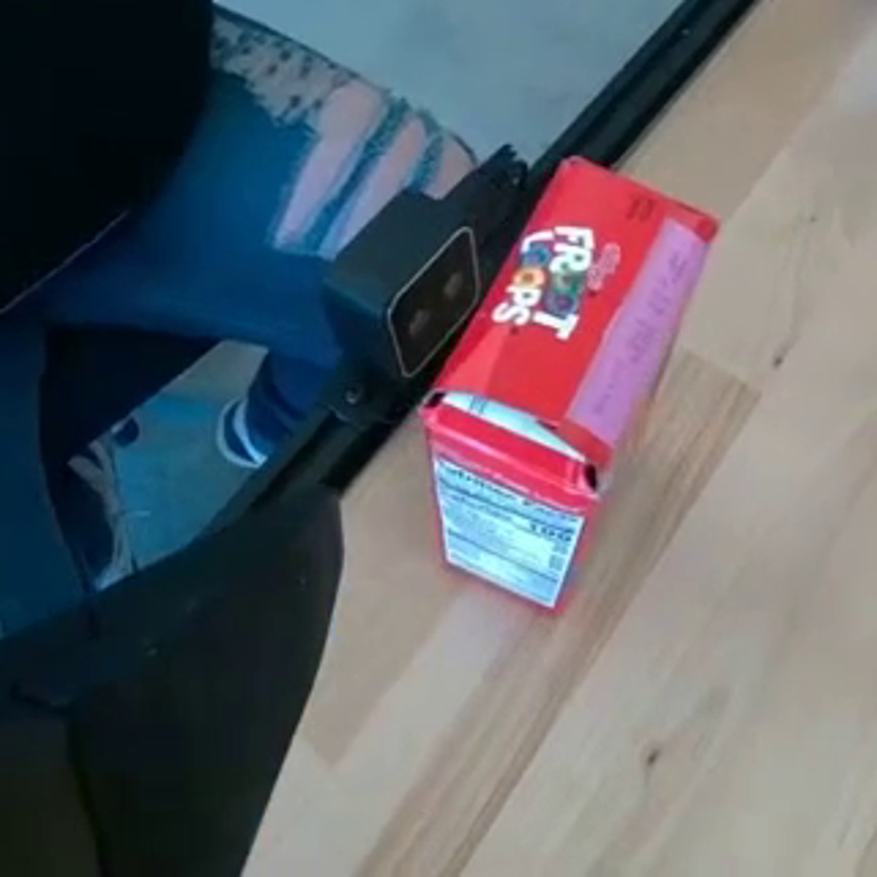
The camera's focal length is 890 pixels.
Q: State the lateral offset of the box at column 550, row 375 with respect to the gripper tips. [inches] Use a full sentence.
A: Seen from the wrist camera, the box at column 550, row 375 is offset from the fingertips by 0.6 inches to the left.
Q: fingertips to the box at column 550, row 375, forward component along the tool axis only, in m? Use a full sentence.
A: Projected onto the approach axis, the distance from the fingertips to the box at column 550, row 375 comes to 0.068 meters.
